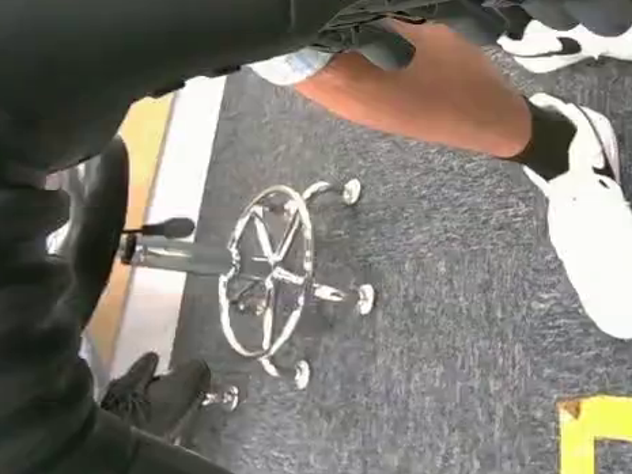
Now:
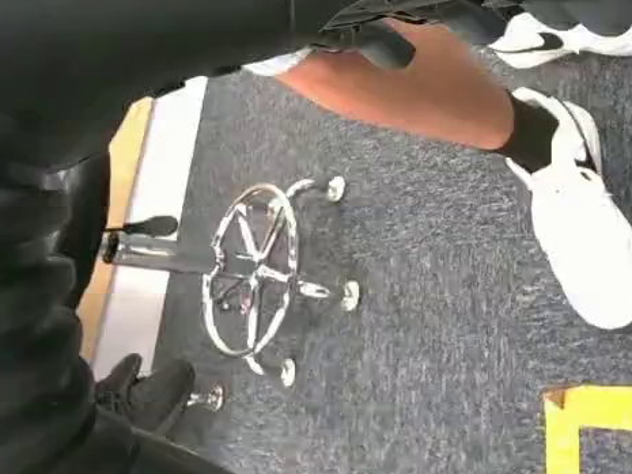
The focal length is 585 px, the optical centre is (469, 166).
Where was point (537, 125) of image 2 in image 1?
[554, 131]
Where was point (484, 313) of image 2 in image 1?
[499, 319]
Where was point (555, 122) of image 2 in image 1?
[572, 129]
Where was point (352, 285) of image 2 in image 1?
[367, 289]
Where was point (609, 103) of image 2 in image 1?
[628, 109]
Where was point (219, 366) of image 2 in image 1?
[235, 366]
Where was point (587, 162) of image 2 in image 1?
[605, 169]
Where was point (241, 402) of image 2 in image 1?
[255, 403]
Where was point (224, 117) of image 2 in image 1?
[242, 120]
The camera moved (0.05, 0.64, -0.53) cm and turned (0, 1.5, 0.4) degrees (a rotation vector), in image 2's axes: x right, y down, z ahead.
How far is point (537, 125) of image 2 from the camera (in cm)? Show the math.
In image 1: (554, 131)
Lens distortion: small
Without the rotation = (554, 131) rotated by (0, -1.5, -0.4) degrees = (538, 131)
Parallax in y = 131 − 125 = 6 px, too small to triangulate
Depth ≈ 59.8 cm
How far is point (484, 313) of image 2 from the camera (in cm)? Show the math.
In image 1: (499, 319)
Lens distortion: small
Without the rotation = (499, 319) rotated by (0, -1.5, -0.4) degrees = (485, 319)
Parallax in y = 319 − 313 = 6 px, too small to triangulate
Depth ≈ 73.1 cm
